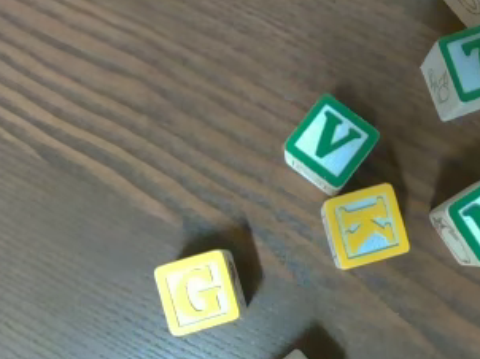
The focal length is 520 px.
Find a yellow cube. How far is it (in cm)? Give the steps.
Location: (367, 239)
Edges: (328, 237), (400, 216)
Size in pixels = √((400 - 328)² + (237 - 216)²) = 75 px
True size ≈ 3.1 cm
Distance = focal length × true size / size in pixels = 520 × 3.1 / 75 = 21.5 cm
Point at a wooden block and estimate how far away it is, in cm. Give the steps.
Location: (197, 280)
Edges: (163, 303), (239, 281)
Size in pixels = √((239 - 163)² + (303 - 281)²) = 79 px
True size ≈ 3.3 cm
Distance = focal length × true size / size in pixels = 520 × 3.3 / 79 = 21.7 cm
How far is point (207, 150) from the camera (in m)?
0.248
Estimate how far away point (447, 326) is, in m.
0.242
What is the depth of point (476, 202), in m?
0.214
